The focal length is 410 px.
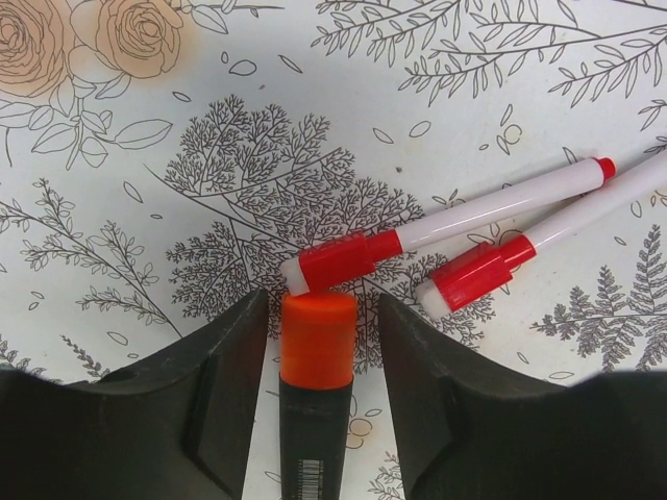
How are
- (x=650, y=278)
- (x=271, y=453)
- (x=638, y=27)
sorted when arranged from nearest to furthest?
(x=638, y=27)
(x=650, y=278)
(x=271, y=453)

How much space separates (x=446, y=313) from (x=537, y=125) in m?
0.068

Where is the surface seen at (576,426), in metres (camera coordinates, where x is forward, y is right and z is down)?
(0.039, 0.024, 0.017)

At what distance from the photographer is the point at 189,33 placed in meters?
0.126

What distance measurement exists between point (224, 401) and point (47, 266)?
0.104m

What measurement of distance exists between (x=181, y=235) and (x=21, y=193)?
0.191 ft

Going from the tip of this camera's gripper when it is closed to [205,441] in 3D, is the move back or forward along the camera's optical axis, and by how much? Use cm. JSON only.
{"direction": "back", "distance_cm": 7.1}

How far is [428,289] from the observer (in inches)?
5.51

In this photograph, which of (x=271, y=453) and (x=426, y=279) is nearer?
(x=426, y=279)

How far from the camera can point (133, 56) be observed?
0.420ft

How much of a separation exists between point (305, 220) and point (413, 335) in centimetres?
6.0

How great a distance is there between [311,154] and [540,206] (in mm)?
78

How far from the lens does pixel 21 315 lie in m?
0.158

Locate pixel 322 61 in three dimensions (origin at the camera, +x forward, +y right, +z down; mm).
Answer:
(127, -1, -60)

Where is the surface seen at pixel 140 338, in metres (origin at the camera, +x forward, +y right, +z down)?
(0.159, -0.073, 0.033)

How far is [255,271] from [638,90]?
0.138 m

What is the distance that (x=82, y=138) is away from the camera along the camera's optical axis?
0.447 feet

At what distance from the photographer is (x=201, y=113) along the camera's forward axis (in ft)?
0.436

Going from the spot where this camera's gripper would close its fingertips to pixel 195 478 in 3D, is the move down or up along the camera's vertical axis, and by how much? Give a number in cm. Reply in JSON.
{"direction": "down", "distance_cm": 2.3}

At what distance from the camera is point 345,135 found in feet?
0.439

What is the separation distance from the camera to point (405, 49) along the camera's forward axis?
0.411 ft

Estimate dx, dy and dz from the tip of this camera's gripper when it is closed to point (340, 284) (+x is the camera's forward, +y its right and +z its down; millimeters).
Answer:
(0, 7, -7)

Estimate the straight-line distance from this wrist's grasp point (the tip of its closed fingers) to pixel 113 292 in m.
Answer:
0.079

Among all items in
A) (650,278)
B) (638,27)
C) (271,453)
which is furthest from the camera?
(271,453)

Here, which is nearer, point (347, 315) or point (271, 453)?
point (347, 315)

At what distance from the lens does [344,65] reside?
127 mm

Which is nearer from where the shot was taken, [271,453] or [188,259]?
[188,259]
